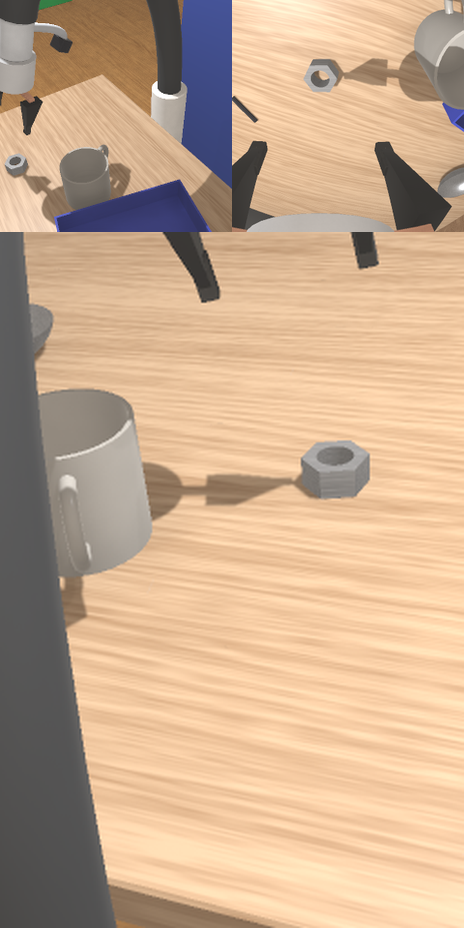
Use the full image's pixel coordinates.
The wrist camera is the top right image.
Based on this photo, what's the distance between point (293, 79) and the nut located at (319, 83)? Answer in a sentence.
The Euclidean distance from point (293, 79) to the nut located at (319, 83) measures 4.1cm.
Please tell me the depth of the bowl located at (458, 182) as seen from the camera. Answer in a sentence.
The bowl located at (458, 182) is at a depth of 40.9cm.
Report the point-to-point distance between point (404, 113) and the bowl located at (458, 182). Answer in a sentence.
The segment joining point (404, 113) and the bowl located at (458, 182) has a length of 26.7cm.
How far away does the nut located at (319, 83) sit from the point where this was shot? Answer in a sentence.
The nut located at (319, 83) lies at roughly 26.3cm from the camera.
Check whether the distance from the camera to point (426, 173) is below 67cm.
yes
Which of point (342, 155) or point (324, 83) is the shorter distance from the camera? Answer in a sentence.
Looking at point (342, 155) and point (324, 83), what sits nearer the lens is point (324, 83).
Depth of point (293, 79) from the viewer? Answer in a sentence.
Point (293, 79) is at a depth of 27.3cm.
